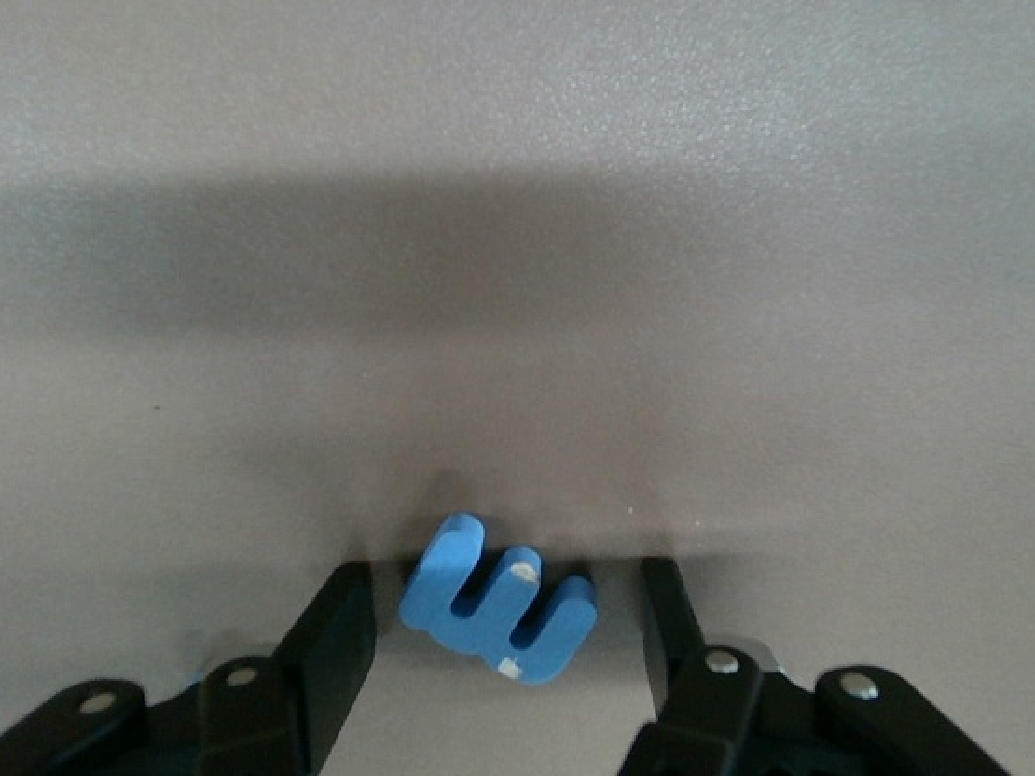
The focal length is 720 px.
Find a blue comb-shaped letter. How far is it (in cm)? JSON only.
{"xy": [480, 625], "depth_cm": 14.2}
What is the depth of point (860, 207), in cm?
13.1
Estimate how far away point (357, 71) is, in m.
0.13
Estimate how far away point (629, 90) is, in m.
0.13
